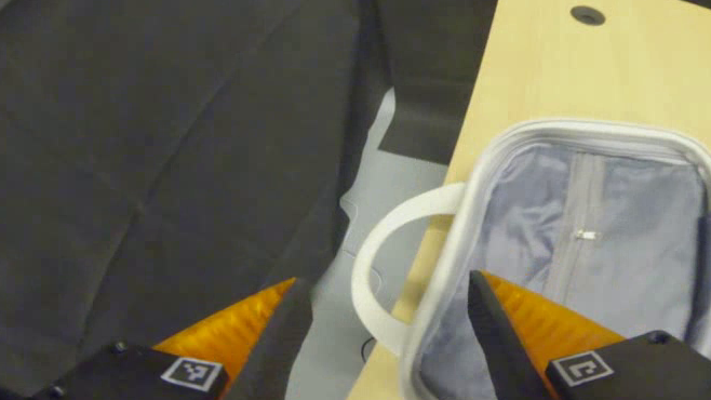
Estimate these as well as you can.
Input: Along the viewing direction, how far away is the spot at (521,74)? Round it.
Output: The depth is 39 centimeters.
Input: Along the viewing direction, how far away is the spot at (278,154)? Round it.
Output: The depth is 84 centimeters.
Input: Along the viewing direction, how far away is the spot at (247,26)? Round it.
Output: The depth is 61 centimeters.
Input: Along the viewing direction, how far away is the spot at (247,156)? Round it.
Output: The depth is 75 centimeters.
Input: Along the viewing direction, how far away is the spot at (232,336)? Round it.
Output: The depth is 10 centimeters.
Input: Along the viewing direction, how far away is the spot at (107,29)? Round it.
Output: The depth is 36 centimeters.
